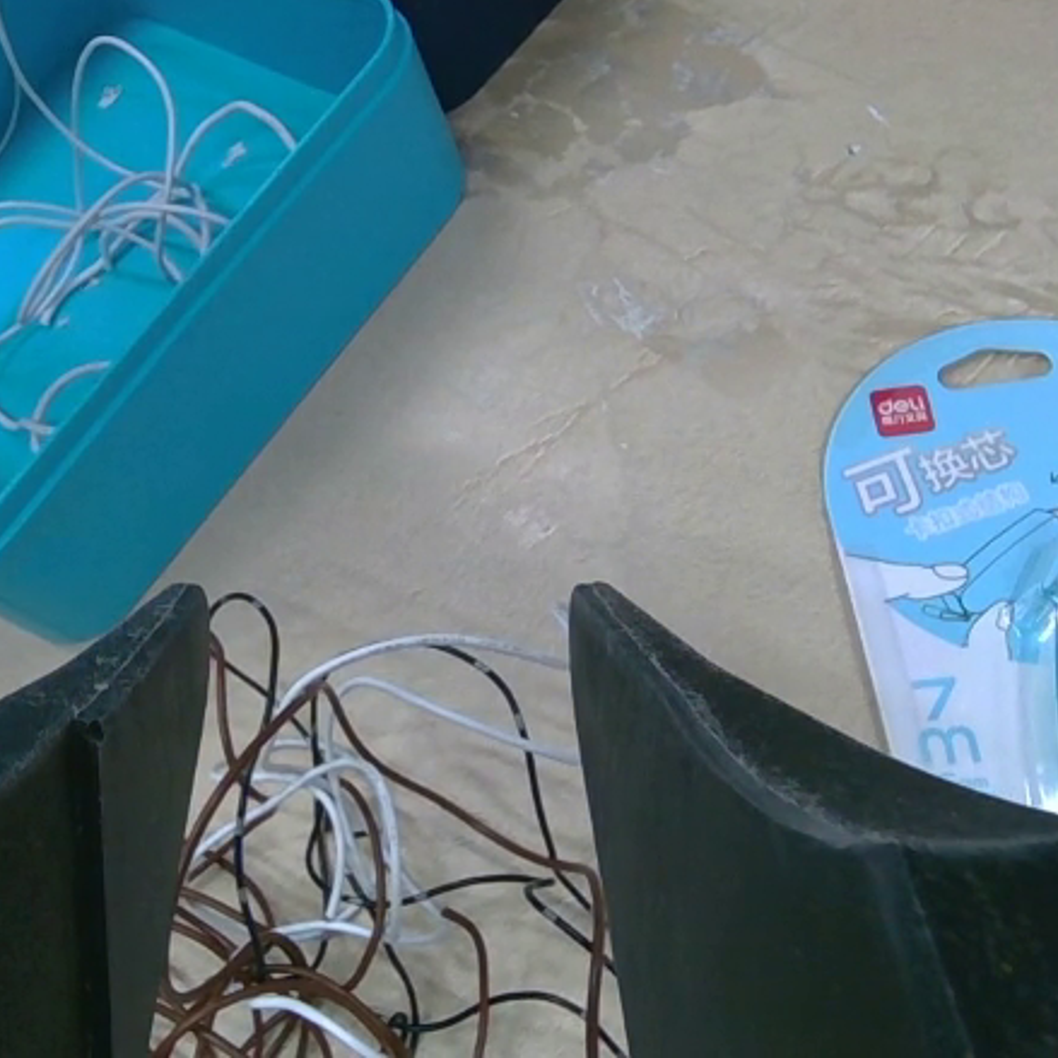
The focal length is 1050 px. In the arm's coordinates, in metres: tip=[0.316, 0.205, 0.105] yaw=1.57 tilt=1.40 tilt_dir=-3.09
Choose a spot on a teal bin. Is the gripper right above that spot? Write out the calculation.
Teal bin: pixel (49, 529)
Where the gripper would land: (533, 762)
Offset right in the picture ≈ -0.100 m
Offset up in the picture ≈ 0.051 m
Picture right, in the arm's axes = (cos(yaw), sin(yaw)) = (cos(1.57), sin(1.57)) = (0.001, 1.000)
Picture up, in the arm's axes = (-sin(yaw), cos(yaw)) = (-1.000, 0.001)
Move = offset right · picture right + offset up · picture up = -0.100 · (0.001, 1.000) + 0.051 · (-1.000, 0.001) = (-0.051, -0.100) m
Goal = tip + move = (0.316, 0.205) + (-0.051, -0.100) = (0.265, 0.105) m
Distance to move = √((-0.051)² + (-0.100)²) = 0.112 m
Lined up (within 0.02 m)? 0.112 ≥ 0.02, so no
